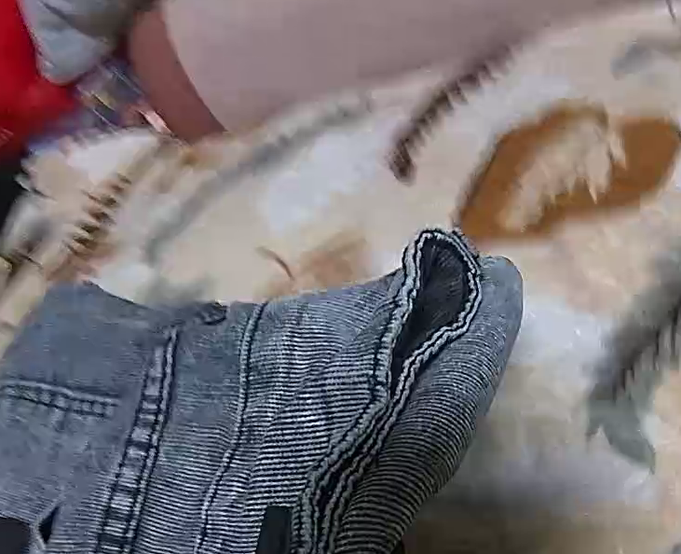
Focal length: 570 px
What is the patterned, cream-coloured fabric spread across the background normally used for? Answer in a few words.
Covering a bed or similar surface
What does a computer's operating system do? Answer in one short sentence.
It manages the computer's hardware and lets other programs run.
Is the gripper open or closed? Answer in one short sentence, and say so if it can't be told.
It can't be told for sure, because only small dark parts show at the bottom edge.
Can you tell me whether the point at (469, 230) or the point at (363, 36) is closer to the camera?
The point at (469, 230)
If I'm looking through this camera, how far away is the pants located at (218, 414)? (in m)
Approximately 0.182 m
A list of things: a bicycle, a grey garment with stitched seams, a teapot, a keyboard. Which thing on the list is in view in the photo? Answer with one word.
Garment
